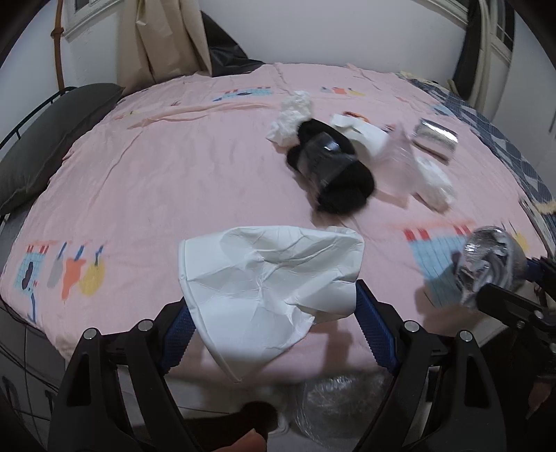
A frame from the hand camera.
Which has the lower depth value, pixel (226, 57) or pixel (434, 164)?
(A) pixel (226, 57) (B) pixel (434, 164)
(B) pixel (434, 164)

Next, the distance between pixel (271, 353) and pixel (405, 244).
(A) 16.3 centimetres (B) 29.4 centimetres
(A) 16.3 centimetres

How far back from the lens is pixel (216, 314)?
(A) 8.3 centimetres (B) 14.9 centimetres
(A) 8.3 centimetres

Compare the depth of pixel (301, 331) and pixel (405, 244); which is closer to the camera?
(A) pixel (301, 331) (B) pixel (405, 244)
(A) pixel (301, 331)

I'd like the distance from the camera to pixel (113, 246).
(A) 3.9 centimetres (B) 8.5 centimetres (C) 40.4 centimetres (D) 18.5 centimetres
(D) 18.5 centimetres

What's the straight distance from pixel (216, 314) over to pixel (434, 164)?
(A) 44.1 centimetres (B) 26.6 centimetres
(B) 26.6 centimetres

Can you tell how far pixel (271, 353) is from the camera?
(A) 2.9 centimetres (B) 1.7 centimetres (C) 8.5 centimetres (D) 5.0 centimetres
(C) 8.5 centimetres

How far are pixel (113, 246) and pixel (226, 57) from each other?
(A) 80.7 centimetres (B) 48.7 centimetres (C) 29.4 centimetres (D) 17.7 centimetres
(A) 80.7 centimetres

